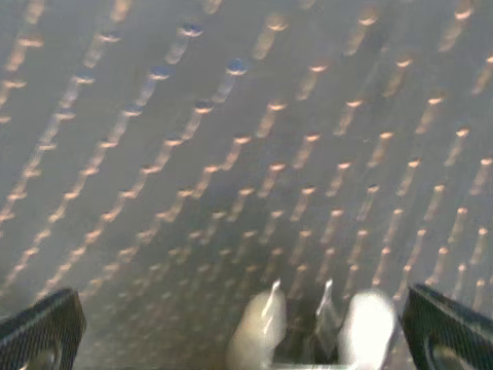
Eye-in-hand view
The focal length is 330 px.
**Question:** Work out how much the end effector should move sideways and vertically to point at the pegboard at (252,154). Roughly is fine.
**Answer:** Right by 0.00 m; up by 0.03 m.

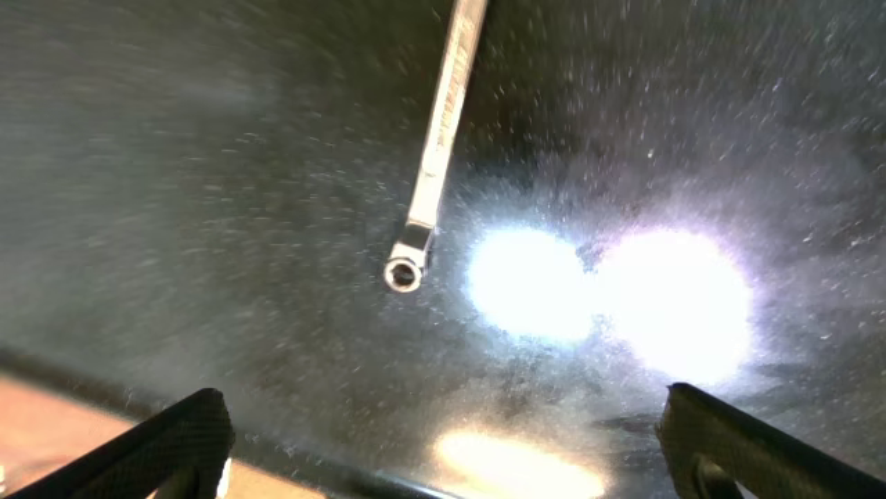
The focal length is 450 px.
**Question:** Work out how much the end effector should move sideways and vertically to point at the silver wrench at (432,153). Roughly is fine.
**Answer:** Left by 0.01 m; up by 0.02 m.

